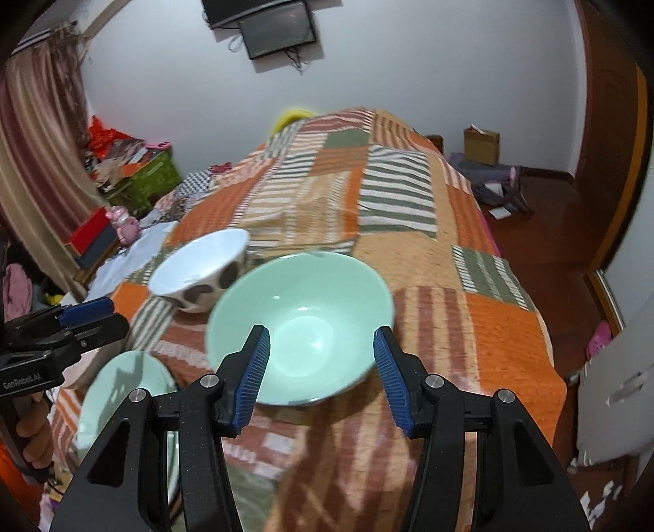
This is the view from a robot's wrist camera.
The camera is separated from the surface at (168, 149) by 1.491 m.
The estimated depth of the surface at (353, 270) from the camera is 0.216 m.
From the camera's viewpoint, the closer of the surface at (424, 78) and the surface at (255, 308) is the surface at (255, 308).
